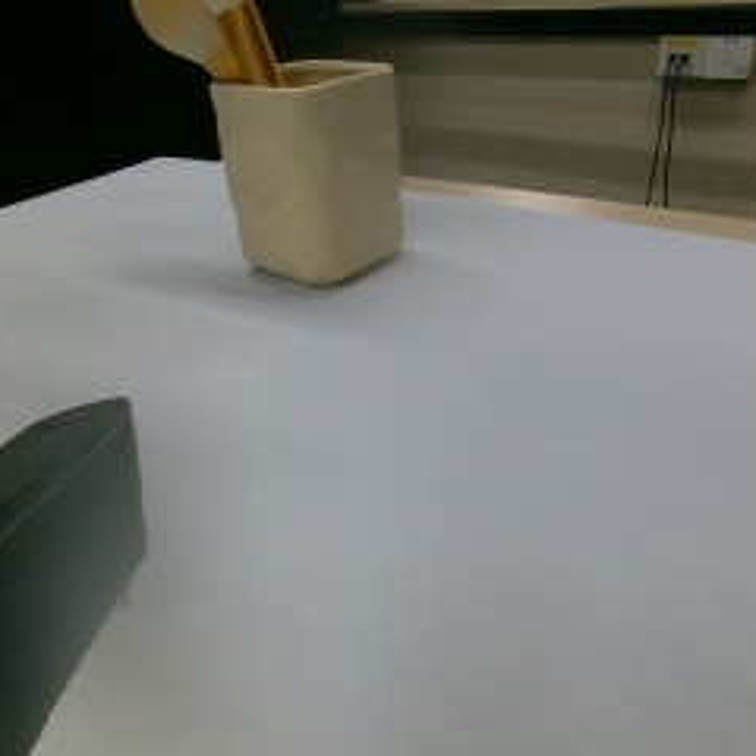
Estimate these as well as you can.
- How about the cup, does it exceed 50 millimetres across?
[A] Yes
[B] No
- [A] Yes
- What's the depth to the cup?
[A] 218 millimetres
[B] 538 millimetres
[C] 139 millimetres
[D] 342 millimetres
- [D] 342 millimetres
